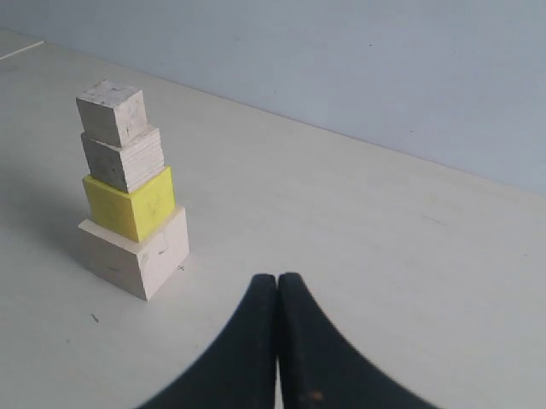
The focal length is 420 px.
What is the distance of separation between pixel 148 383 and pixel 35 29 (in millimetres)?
937

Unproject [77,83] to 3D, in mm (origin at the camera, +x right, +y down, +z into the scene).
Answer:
(-385, -209, 840)

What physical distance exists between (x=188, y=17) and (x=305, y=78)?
0.825ft

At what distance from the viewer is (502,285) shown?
0.516 m

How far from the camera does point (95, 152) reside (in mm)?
385

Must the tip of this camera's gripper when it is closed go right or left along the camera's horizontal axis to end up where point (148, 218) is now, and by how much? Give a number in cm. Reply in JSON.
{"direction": "left", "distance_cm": 12.7}

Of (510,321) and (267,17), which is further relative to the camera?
(267,17)

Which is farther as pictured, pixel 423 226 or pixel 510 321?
pixel 423 226

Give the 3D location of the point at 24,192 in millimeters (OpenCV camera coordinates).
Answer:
(-344, 6, 590)

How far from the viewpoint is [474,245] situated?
563 mm

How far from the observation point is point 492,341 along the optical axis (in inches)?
17.99

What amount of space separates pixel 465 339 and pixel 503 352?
39 millimetres

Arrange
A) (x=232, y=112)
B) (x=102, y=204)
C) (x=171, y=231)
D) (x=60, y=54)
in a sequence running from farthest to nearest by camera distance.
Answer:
(x=60, y=54)
(x=232, y=112)
(x=171, y=231)
(x=102, y=204)

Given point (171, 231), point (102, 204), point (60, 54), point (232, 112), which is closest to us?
point (102, 204)

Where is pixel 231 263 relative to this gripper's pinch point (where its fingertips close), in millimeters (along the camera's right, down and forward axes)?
(-51, 59, 395)

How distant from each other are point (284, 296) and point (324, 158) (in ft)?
1.982

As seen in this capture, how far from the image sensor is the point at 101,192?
1.345 ft

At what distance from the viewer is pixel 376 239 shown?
561 millimetres

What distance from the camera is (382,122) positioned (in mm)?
703

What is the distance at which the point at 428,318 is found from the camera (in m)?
0.474

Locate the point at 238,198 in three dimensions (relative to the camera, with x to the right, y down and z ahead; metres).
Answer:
(-0.048, 0.014, 0.608)

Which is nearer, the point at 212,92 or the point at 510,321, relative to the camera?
the point at 510,321

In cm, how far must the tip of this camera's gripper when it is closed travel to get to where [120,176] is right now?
30.2

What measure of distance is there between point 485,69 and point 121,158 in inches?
19.40

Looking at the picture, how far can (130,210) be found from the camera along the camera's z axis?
403 millimetres

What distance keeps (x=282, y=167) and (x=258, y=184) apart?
0.059 m

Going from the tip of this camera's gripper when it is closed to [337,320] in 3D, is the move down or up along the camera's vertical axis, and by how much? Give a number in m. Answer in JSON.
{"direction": "down", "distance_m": 0.112}
